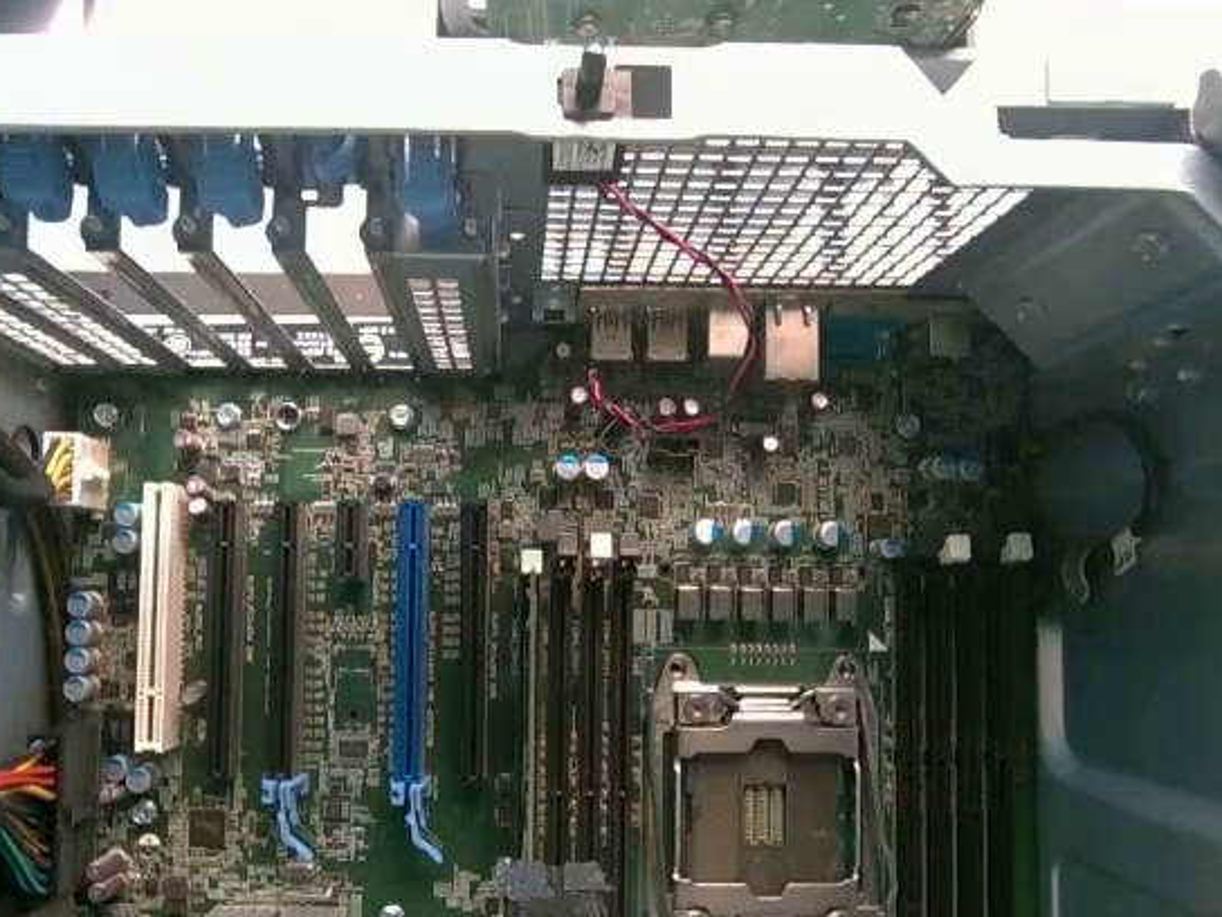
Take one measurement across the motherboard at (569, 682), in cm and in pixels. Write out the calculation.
Actual span ≈ 26.4 cm
Opposite edges: (104, 717), (900, 658)
Span in the image = √((900 - 104)² + (717 - 658)²) = 798 px
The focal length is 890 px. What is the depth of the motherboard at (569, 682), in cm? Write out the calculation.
Distance from the camera = focal length × actual span / span in the image = 890 × 26.4 / 798 = 29.4 cm
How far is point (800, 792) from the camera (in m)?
0.288
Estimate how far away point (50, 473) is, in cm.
26.4
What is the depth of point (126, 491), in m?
0.297
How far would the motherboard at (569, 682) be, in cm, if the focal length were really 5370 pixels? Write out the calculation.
Distance from the camera = focal length × actual span / span in the image = 5370 × 26.4 / 798 = 177.7 cm
